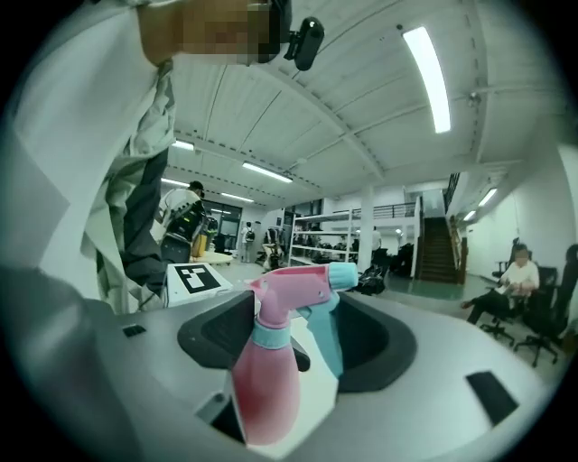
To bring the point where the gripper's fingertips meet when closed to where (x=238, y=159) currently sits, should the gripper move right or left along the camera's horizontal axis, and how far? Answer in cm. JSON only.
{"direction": "left", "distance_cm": 104.5}

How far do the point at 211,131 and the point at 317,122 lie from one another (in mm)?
1704

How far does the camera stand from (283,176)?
2.776 meters

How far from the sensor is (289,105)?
53.93 inches

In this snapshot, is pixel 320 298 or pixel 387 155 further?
pixel 387 155

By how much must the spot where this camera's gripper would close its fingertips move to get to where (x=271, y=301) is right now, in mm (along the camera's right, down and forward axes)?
(-6, -5, -25)

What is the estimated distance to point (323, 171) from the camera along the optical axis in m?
2.948

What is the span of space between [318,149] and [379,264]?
7.830 ft

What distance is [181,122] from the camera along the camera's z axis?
58.26 inches

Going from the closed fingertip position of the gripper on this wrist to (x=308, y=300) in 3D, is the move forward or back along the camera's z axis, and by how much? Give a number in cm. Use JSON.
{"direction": "back", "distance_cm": 2.7}

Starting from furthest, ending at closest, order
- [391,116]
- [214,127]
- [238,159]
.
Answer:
[238,159]
[214,127]
[391,116]

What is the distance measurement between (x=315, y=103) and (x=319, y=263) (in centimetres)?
317.8

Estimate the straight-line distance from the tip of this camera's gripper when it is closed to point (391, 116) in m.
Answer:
2.287

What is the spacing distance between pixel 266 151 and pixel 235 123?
0.809 m

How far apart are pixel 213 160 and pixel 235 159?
0.725 m

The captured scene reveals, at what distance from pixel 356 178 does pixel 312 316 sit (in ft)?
11.659

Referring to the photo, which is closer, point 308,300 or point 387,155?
point 308,300

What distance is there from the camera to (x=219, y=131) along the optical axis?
181.3cm

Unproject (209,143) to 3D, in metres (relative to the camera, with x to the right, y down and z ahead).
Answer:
(-1.531, -1.580, 2.049)

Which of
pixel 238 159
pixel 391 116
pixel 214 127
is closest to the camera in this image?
pixel 391 116

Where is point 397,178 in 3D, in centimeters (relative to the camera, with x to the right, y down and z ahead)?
(217.7, -103.0, 229.1)

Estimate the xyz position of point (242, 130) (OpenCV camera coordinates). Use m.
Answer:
(-0.789, -1.567, 1.833)

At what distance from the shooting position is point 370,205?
2754 mm

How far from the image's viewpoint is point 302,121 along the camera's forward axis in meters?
1.629

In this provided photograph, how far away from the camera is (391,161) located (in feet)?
7.033

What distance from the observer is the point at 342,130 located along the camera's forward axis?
5.151ft

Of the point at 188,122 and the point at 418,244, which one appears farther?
the point at 418,244
